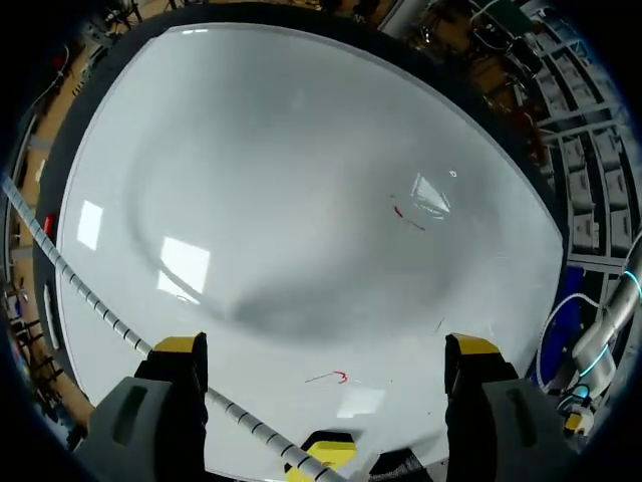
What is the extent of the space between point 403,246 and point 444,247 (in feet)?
0.154

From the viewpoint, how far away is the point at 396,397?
0.576 feet

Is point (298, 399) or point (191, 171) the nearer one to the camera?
point (191, 171)

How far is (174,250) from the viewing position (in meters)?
0.131

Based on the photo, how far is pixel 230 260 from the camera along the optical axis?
0.461 feet

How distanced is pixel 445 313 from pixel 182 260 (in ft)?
0.785

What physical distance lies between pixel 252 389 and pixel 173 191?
0.581ft

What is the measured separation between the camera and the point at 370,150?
0.514 ft

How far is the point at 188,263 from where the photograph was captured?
0.134m

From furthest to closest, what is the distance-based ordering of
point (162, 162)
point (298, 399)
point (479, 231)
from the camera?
point (479, 231), point (298, 399), point (162, 162)

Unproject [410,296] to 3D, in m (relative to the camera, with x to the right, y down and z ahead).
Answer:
(0.073, 0.044, 0.169)

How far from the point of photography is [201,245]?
0.445 feet

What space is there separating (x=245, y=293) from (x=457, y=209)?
0.664ft

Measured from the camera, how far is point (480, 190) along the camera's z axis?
0.597 feet

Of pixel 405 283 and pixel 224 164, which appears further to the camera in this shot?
pixel 405 283

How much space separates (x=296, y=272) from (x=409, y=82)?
22.2 centimetres

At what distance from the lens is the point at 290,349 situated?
0.498 feet

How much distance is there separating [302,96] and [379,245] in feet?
0.457

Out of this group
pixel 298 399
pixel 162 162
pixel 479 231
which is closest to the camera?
pixel 162 162

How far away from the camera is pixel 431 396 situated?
0.187 metres

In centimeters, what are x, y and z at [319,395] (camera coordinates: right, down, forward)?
(-0.6, 13.6, 15.8)

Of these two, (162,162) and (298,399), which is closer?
(162,162)

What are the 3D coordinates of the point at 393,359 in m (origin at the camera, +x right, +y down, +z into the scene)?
(0.063, 0.107, 0.170)
